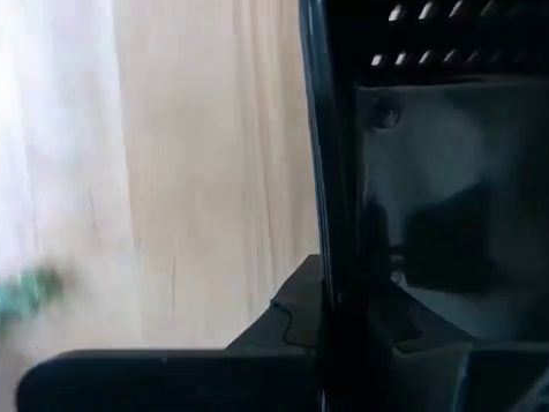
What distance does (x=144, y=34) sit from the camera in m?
0.15

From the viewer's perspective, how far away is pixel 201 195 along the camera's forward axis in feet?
0.50

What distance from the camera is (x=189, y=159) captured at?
0.494 feet

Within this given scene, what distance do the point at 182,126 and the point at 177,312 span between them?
3.03 inches

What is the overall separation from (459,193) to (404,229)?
0.02m

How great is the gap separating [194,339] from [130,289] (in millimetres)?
34

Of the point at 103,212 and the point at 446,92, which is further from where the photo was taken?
the point at 103,212

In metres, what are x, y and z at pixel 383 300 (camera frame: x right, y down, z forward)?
(0.022, 0.019, 0.074)

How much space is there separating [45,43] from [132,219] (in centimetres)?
7.9

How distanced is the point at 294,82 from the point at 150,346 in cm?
12.6

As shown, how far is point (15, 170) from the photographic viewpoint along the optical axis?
0.17m

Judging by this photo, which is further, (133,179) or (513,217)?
(133,179)

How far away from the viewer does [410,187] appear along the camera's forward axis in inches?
5.22

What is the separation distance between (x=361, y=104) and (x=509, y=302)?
93 mm

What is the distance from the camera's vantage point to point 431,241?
0.13m

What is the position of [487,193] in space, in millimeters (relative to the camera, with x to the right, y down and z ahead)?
(77, -5, 130)

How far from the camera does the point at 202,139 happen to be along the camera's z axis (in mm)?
149

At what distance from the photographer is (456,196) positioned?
13.1 centimetres

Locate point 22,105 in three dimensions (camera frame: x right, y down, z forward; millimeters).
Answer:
(-104, -42, 161)

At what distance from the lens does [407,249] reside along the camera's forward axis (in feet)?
0.44
